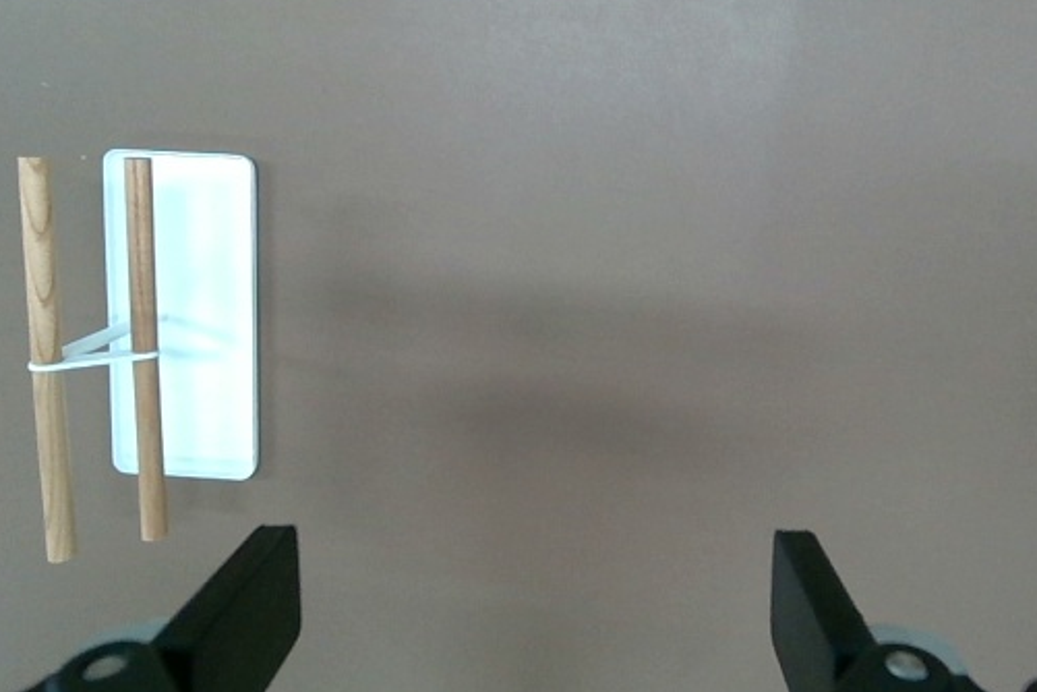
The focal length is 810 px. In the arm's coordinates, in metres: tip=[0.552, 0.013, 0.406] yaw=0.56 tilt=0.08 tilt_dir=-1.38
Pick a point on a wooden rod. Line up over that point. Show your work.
Wooden rod: pixel (34, 170)
Spot straight below the gripper: (592, 238)
Error right in the image: about -0.276 m
Error up in the image: about 0.064 m
Image right, in the arm's axes = (cos(yaw), sin(yaw)) = (cos(0.56), sin(0.56)) = (0.847, 0.531)
Image up, in the arm's axes = (-sin(yaw), cos(yaw)) = (-0.531, 0.847)
Move = error right * image right + error up * image up = -0.276 * (0.847, 0.531) + 0.064 * (-0.531, 0.847) = (-0.268, -0.092) m
Target = tip + move = (0.552, 0.013) + (-0.268, -0.092) = (0.284, -0.079) m
Length of the move = sqrt((-0.268)^2 + (-0.092)^2) = 0.283 m
Already lined up (within 0.02 m)? 0.283 >= 0.02, so no
